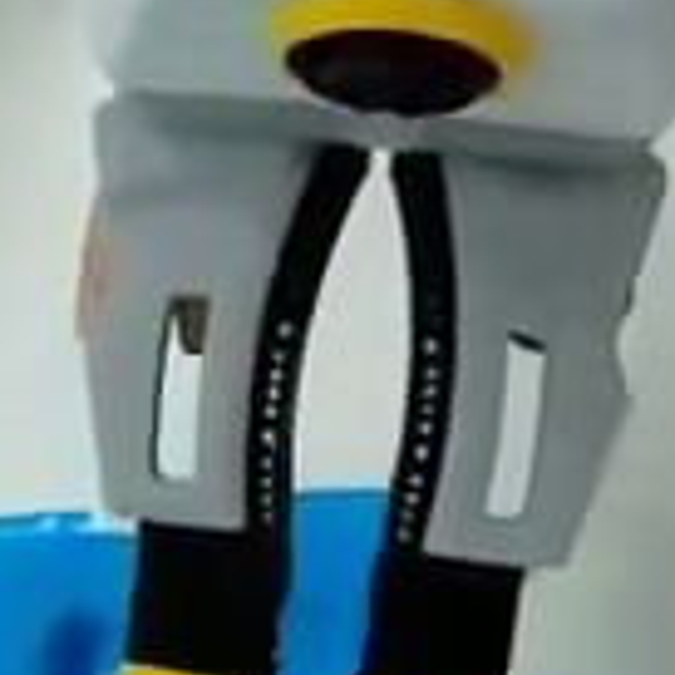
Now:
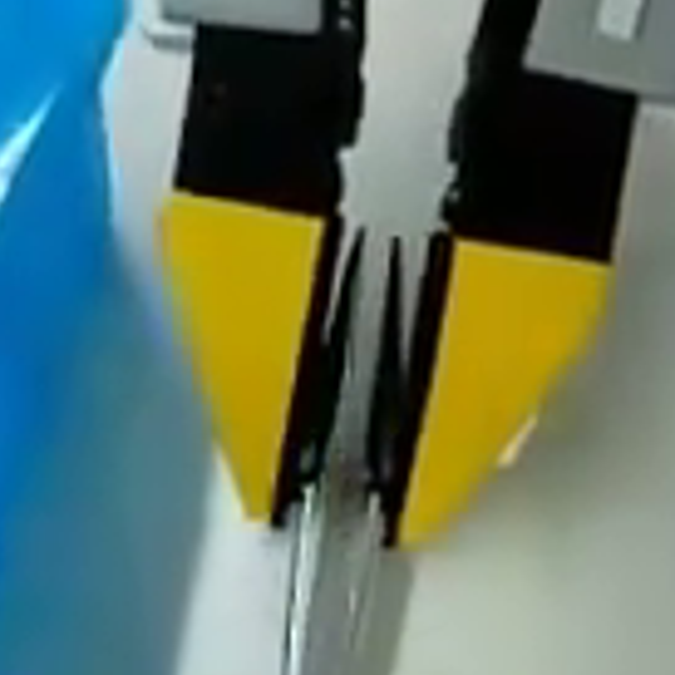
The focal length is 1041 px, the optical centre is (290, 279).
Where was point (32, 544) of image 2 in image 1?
out of view
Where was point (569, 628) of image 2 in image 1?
out of view
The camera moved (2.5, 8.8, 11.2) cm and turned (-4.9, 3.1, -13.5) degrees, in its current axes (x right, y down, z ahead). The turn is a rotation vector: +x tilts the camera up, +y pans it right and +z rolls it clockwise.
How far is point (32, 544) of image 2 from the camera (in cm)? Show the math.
Same point in image 1: out of view, so can't triangulate
Depth ≈ 15.0 cm
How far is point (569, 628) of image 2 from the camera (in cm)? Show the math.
Same point in image 1: out of view, so can't triangulate
Depth ≈ 14.2 cm
